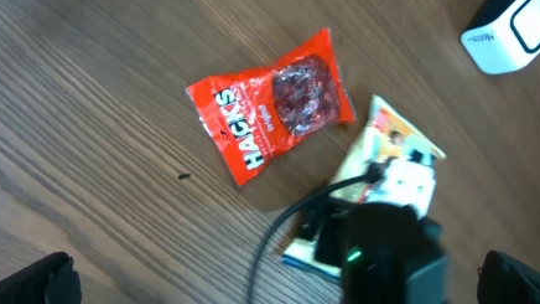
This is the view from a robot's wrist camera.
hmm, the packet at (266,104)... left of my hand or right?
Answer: Left.
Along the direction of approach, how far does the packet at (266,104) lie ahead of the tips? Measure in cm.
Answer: 30.9 centimeters.
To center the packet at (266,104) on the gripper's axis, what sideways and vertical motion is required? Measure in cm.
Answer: Left: 1.4 centimeters; down: 8.4 centimeters.
